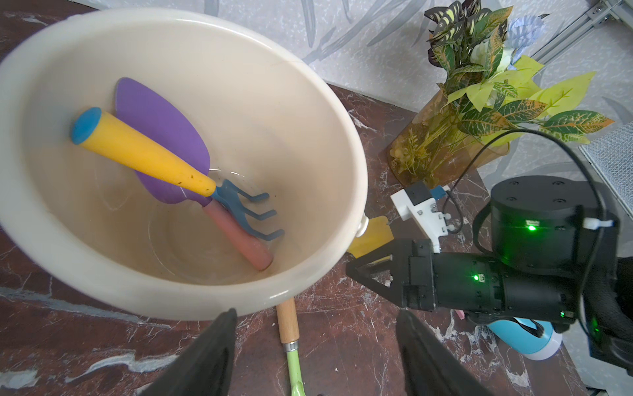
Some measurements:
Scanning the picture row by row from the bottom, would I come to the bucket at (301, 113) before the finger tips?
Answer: No.
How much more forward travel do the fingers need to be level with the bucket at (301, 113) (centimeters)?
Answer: The bucket at (301, 113) is 18 cm ahead.
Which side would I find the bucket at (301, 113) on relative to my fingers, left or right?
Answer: left
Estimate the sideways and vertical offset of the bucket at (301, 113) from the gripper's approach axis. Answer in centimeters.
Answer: Shift 1 cm left and 6 cm up.
